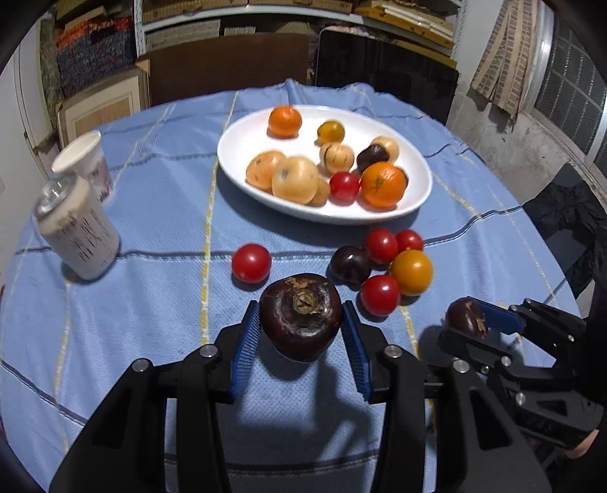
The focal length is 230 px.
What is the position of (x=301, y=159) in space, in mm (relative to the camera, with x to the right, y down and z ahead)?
(2, -76, 184)

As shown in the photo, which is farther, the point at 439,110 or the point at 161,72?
the point at 439,110

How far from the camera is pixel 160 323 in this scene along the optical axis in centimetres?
14.8

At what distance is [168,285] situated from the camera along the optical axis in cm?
16.7

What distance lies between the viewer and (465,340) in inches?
4.20

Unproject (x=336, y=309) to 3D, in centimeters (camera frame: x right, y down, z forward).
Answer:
(1.8, 2.9, 11.1)

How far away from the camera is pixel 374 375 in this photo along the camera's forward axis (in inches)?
2.67

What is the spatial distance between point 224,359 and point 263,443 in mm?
90

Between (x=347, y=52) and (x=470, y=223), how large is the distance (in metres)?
1.458

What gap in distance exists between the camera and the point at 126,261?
174 mm

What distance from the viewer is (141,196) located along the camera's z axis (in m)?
0.222

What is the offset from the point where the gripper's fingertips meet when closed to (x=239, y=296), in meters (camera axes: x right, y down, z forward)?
(-0.045, 0.000, 0.039)

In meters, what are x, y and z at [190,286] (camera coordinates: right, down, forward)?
(-0.087, 0.029, 0.170)

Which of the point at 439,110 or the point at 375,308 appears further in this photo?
the point at 439,110

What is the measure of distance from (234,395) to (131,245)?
0.193 meters

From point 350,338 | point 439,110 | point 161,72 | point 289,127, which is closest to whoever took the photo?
point 350,338

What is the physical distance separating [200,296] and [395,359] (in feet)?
0.477

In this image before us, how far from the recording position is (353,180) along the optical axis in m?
0.212

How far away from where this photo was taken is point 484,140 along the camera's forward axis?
104.9 centimetres

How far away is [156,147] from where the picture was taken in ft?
0.950

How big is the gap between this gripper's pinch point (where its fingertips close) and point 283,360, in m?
0.044

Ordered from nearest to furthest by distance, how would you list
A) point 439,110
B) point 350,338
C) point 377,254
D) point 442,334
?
1. point 350,338
2. point 442,334
3. point 377,254
4. point 439,110

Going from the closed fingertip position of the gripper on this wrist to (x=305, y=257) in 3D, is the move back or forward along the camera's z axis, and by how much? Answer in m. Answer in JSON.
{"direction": "forward", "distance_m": 0.064}

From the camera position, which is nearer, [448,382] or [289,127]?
[448,382]

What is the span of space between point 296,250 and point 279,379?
4.16 inches

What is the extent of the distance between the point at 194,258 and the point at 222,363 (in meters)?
0.131

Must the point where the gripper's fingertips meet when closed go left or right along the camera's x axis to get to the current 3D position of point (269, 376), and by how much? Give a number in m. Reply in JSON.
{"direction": "left", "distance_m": 0.020}
